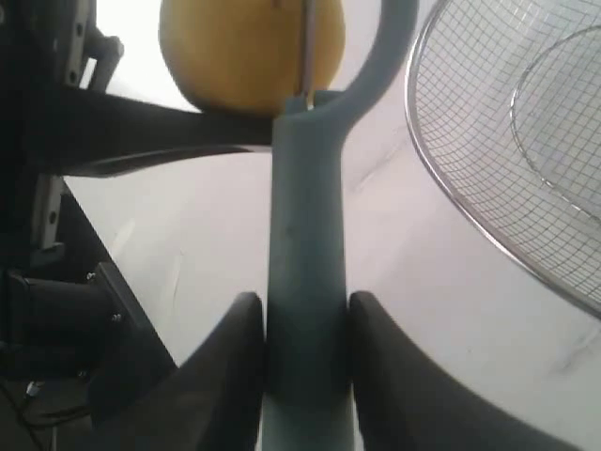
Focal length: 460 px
For this image, is the camera closer to the spot at column 106, row 155 or not, when compared with the spot at column 46, row 273?
Answer: Yes.
what depth is the spot at column 282, row 28 at
(Unit: cm) Reply in plain English.
Answer: The distance from the camera to the spot at column 282, row 28 is 12.4cm.
What depth does the camera see the spot at column 67, row 56 at? (Unit: cm) Reply in plain English.
Answer: From the lens, the spot at column 67, row 56 is about 14.2cm away.
what is distance of the spot at column 327, row 76 to the camera
(Unit: cm) Reply in plain English.
Answer: Relative to the camera, the spot at column 327, row 76 sits at a depth of 13.7cm.
For this image, determine the depth of the spot at column 299, row 172. (Unit: cm) Reply in plain English.
Answer: From the viewpoint of this photo, the spot at column 299, row 172 is 11.5cm away.
